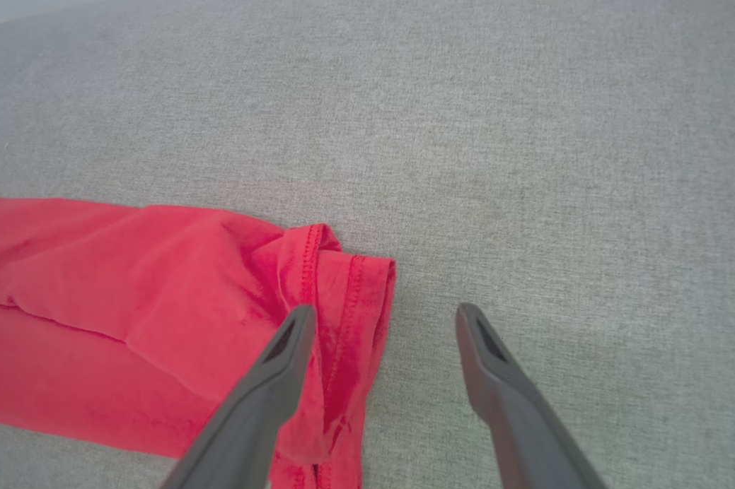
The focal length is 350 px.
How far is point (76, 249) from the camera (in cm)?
18.7
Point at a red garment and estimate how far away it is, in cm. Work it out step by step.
Pixel: (130, 301)
Edges: (125, 448), (164, 206)
Size in the image = √((164 - 125)² + (448 - 206)²) = 245 px
Physical size ≈ 12.4 cm
Distance = focal length × physical size / size in the image = 350 × 12.4 / 245 = 17.7 cm
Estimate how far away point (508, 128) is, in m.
0.197
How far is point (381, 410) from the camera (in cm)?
16.2
